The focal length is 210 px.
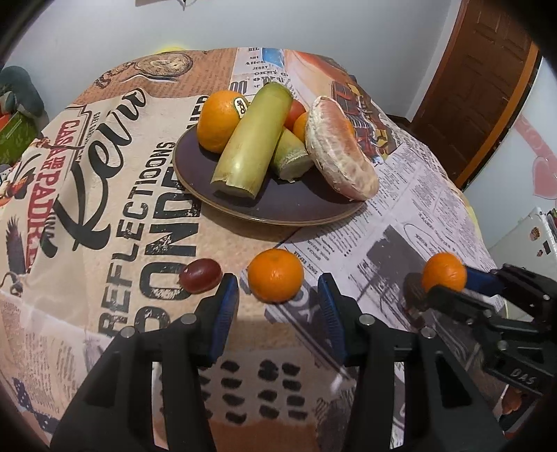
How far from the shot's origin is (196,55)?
0.35 metres

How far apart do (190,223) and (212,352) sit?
0.11 meters

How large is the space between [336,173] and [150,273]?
0.500 ft

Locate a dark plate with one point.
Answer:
(296, 209)

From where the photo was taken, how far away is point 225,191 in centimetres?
14.5

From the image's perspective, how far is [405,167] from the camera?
24.6cm

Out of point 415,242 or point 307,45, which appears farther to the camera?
point 307,45

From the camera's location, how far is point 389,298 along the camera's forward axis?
0.468ft

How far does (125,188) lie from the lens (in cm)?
15.9

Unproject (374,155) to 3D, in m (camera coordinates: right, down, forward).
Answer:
(0.122, -0.088, 0.246)

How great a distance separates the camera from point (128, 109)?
8.19 inches

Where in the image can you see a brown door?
(487, 80)

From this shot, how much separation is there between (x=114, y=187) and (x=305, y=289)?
0.19 meters

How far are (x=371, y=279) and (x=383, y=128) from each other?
26.9 centimetres

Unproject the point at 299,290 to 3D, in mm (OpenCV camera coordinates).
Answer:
(12, 41, 127)

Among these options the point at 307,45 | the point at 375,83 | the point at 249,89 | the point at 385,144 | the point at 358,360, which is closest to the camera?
the point at 358,360

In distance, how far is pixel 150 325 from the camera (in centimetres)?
10.6

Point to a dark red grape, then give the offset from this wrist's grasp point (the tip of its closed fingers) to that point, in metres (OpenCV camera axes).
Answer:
(200, 275), offset (-0.047, -0.004, -0.009)

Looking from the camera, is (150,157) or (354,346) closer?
(354,346)

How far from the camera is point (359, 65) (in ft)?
3.78
